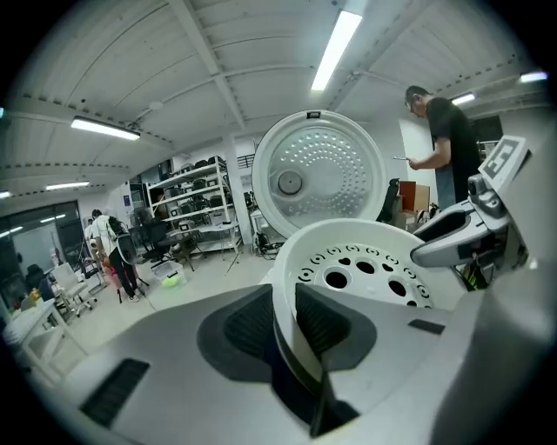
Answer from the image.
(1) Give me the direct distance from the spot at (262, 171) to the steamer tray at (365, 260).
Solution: about 21 centimetres
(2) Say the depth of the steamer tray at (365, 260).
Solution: about 15 centimetres
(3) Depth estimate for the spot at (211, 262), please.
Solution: about 227 centimetres
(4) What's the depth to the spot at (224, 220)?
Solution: about 247 centimetres
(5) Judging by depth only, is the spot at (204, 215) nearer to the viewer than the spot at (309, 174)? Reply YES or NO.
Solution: NO
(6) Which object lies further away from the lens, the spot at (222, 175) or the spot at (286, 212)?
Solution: the spot at (222, 175)
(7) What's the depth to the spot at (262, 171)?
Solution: about 23 centimetres
